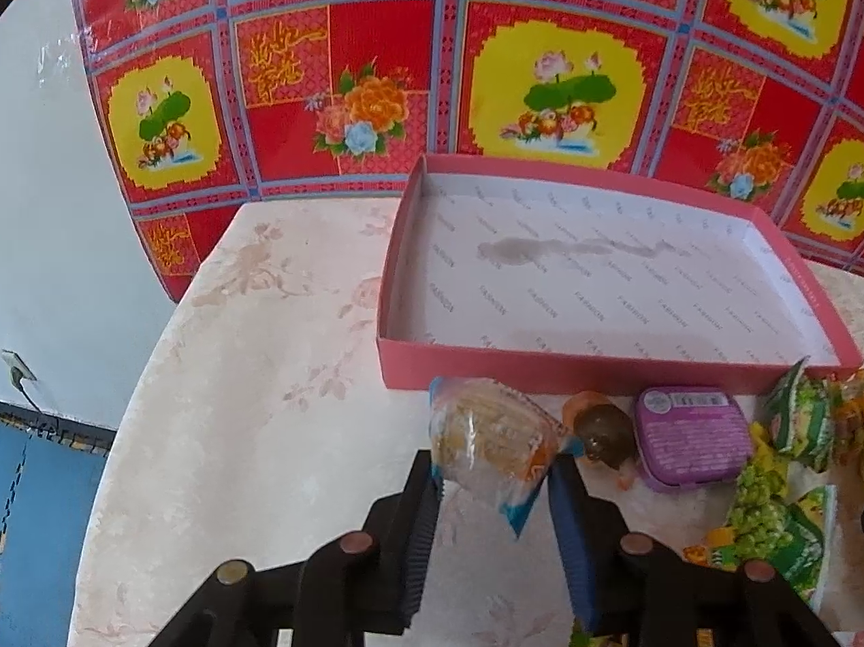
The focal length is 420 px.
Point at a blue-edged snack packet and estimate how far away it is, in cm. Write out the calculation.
Position in the image: (494, 443)
Opposite edges: (429, 395), (541, 481)
Apparent size = √((541 − 429)² + (481 − 395)²) = 141 px
Actual size ≈ 4.2 cm
Distance = focal length × actual size / apparent size = 420 × 4.2 / 141 = 12.5 cm
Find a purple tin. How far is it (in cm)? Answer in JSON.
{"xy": [691, 430], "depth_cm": 16.0}
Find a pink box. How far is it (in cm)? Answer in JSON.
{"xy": [540, 277], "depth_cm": 23.5}
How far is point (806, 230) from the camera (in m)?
0.302
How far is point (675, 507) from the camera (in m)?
0.155
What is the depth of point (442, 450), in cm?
11.9
